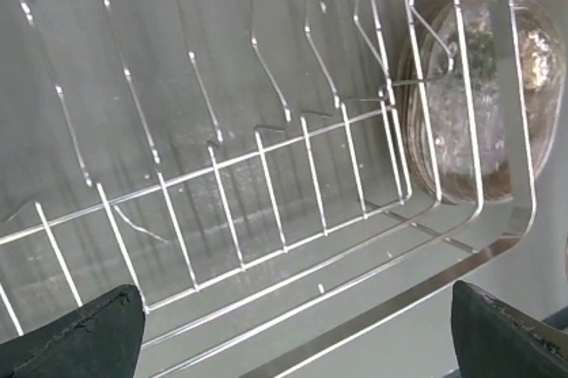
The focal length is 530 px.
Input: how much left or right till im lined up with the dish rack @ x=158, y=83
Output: 7.7 cm to the left, roughly.
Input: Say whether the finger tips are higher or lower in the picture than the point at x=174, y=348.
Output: In the picture, the finger tips appear higher than the point at x=174, y=348.
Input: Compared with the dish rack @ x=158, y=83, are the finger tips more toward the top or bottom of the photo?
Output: The finger tips are nearer the bottom of the photo than the dish rack @ x=158, y=83.
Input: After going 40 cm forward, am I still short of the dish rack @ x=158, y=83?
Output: No
